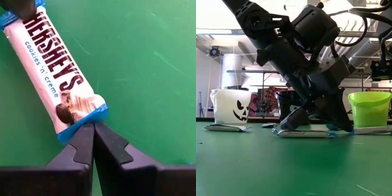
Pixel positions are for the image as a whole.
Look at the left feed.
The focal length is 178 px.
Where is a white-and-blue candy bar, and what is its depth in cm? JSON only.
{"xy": [55, 73], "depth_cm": 10.0}
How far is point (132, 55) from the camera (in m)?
0.107
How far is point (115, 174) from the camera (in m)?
0.063
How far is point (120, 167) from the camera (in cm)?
5.8
